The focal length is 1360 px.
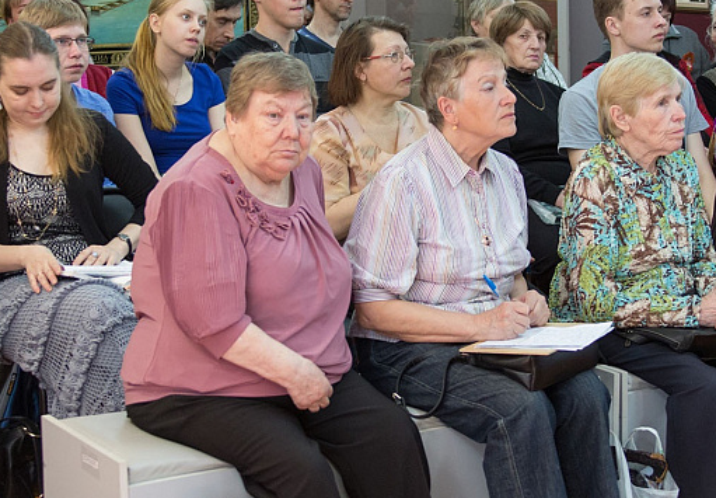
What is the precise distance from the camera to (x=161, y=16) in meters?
5.26

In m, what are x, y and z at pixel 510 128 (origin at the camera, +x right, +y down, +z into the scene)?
(0.42, -0.33, 3.76)

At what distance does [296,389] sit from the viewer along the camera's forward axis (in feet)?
10.7

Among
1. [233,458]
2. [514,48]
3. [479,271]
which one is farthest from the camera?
[514,48]

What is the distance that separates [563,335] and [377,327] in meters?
0.50

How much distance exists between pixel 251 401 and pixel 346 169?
1.31 m

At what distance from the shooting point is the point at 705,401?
12.1 ft

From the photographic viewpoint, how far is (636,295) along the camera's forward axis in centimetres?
385

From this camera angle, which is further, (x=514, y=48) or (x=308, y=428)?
(x=514, y=48)

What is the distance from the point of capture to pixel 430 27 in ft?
29.0

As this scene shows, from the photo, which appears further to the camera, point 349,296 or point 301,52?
point 301,52

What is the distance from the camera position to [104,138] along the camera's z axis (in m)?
4.35

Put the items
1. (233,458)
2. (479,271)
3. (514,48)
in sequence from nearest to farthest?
(233,458) < (479,271) < (514,48)

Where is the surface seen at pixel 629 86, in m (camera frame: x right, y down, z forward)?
(0.77, -0.46, 3.82)

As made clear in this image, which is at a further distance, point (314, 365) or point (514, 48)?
point (514, 48)

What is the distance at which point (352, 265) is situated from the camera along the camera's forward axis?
3651 millimetres

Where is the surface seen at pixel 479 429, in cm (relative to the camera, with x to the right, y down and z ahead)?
(31, 45, 344)

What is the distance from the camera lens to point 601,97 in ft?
12.8

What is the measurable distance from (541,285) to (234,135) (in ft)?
5.34

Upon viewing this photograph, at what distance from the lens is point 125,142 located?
441 centimetres

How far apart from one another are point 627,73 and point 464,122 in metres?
0.52

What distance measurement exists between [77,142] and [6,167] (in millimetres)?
225

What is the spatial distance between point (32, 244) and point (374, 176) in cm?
104
